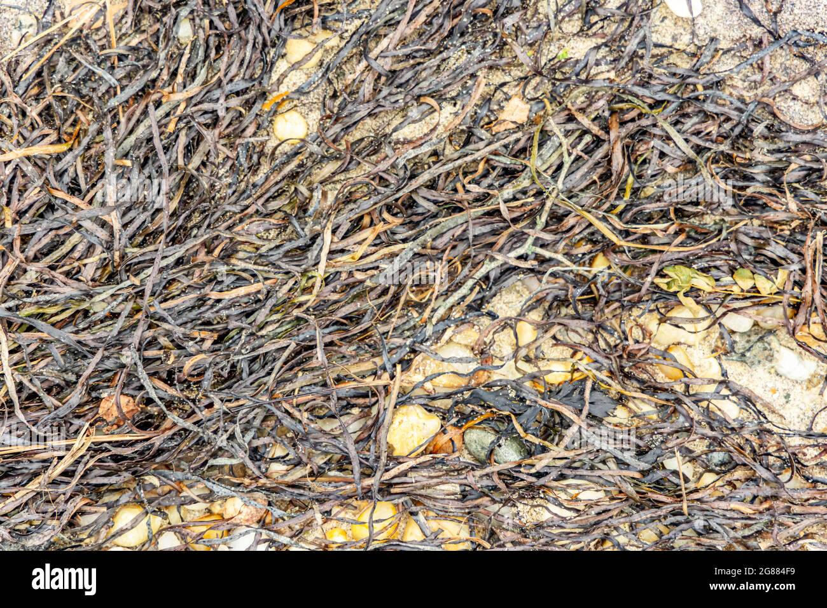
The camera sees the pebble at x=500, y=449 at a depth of 47.3 cm.
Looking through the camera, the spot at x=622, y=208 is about 47.5 cm away.
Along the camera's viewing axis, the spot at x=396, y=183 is 47.2 cm out.
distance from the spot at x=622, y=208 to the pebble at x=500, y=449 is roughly 16.7 cm
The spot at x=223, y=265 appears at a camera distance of 46.5 cm.
